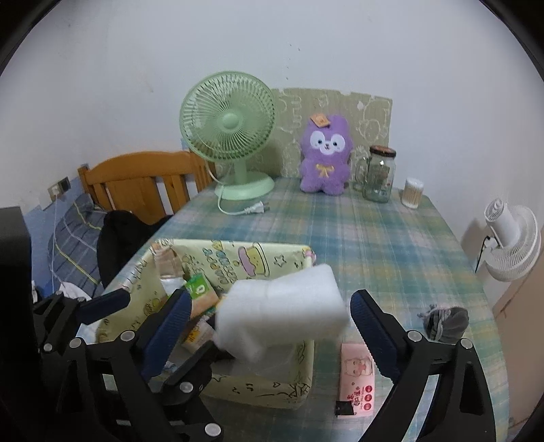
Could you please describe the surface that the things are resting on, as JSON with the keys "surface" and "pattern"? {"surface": "table", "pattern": "checked"}
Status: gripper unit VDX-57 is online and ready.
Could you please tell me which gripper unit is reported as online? Unit VDX-57
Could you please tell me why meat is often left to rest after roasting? Resting helps the meat keep more of its juices when it is sliced.
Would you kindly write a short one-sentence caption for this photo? A black gripper works over a tabletop scattered with household items.
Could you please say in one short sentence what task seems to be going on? A gripper seems to be moving a white item into or out of a patterned bin.
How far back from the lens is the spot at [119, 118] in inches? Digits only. 24.5
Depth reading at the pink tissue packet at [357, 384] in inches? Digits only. 6.6
